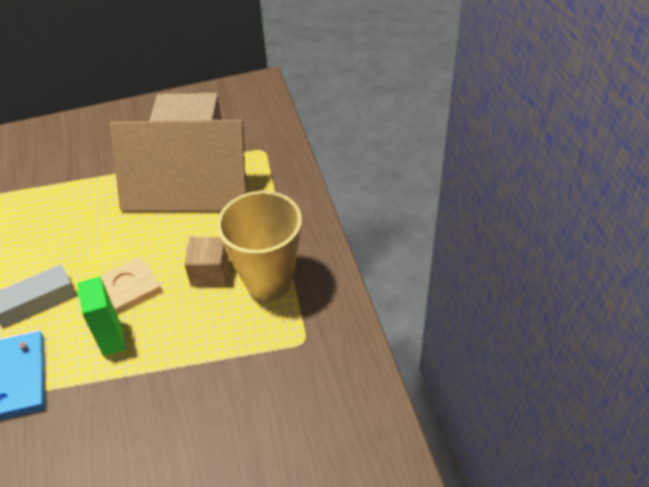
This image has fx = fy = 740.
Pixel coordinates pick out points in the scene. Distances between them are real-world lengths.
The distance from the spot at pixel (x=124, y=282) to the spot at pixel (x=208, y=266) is 10.0 cm.
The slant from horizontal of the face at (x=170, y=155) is 59 degrees.
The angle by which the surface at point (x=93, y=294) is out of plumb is 90 degrees.
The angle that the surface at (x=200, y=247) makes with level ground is 0 degrees.
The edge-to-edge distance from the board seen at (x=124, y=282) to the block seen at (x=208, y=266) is 2.9 cm.
